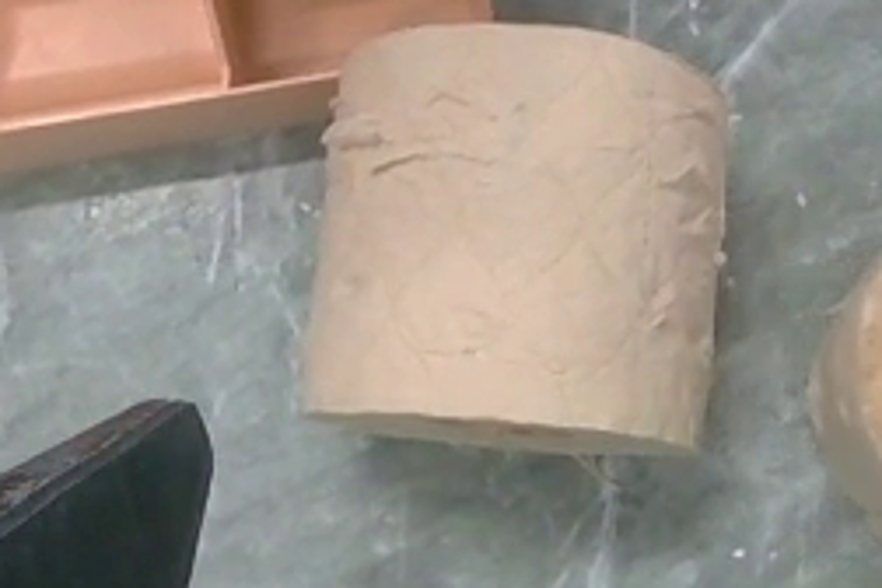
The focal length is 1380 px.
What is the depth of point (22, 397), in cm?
43.5
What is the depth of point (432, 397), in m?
0.346
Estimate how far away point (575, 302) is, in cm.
35.0
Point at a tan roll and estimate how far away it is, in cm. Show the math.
Location: (526, 176)
Endpoints: (325, 220), (719, 254)
Size in the image = sqrt((719 - 325)^2 + (254 - 220)^2) = 395 px
Actual size: about 10.9 cm
Depth = focal length * actual size / size in the image = 1380 * 10.9 / 395 = 38.1 cm
